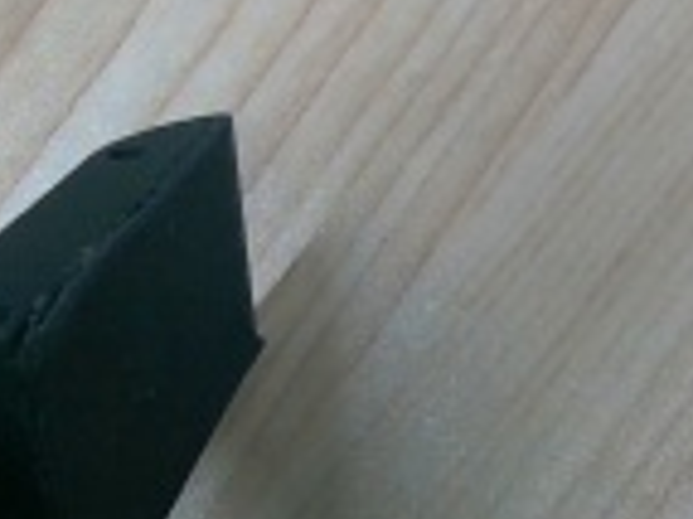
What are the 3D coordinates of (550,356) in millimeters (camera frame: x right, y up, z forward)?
(20, -9, 102)

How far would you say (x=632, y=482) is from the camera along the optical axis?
96 millimetres

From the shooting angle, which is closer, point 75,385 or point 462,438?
point 75,385

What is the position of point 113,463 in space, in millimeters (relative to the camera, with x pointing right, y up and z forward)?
(-14, -13, 73)

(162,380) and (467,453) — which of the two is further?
(467,453)

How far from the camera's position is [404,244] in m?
0.109

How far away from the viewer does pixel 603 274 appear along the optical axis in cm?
10.4

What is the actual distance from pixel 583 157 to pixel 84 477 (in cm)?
6.1

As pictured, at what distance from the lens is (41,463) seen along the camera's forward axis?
66mm

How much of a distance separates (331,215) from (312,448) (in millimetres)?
24

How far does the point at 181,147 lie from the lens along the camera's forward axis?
0.278 feet

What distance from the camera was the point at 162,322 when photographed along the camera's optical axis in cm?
7.8

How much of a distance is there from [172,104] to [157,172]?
0.133 feet

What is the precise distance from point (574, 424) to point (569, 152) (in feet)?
0.095

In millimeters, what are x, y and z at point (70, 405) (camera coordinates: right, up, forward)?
(-16, -9, 68)

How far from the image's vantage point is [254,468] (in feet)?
0.340

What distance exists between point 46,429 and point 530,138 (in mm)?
62

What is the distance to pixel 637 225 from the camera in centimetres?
10.5

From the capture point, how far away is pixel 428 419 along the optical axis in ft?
0.335

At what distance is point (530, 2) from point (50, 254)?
6.6cm
